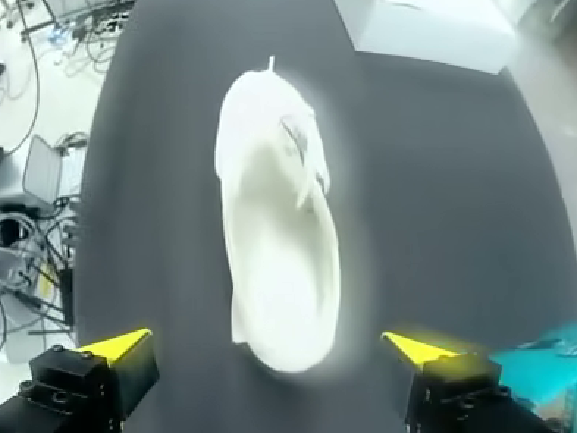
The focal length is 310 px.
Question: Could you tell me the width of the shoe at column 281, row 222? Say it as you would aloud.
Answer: seven centimetres

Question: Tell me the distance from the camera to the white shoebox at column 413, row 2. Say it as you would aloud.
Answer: twenty-nine centimetres

